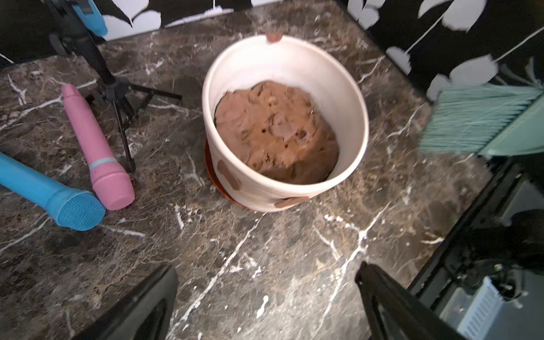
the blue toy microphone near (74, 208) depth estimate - 9.9 in
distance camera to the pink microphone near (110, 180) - 10.8 in
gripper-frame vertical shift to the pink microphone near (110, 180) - 2.1 in down
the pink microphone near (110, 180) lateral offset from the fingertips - 8.8 in to the left
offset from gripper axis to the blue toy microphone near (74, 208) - 10.1 in to the left, 2.9 in down
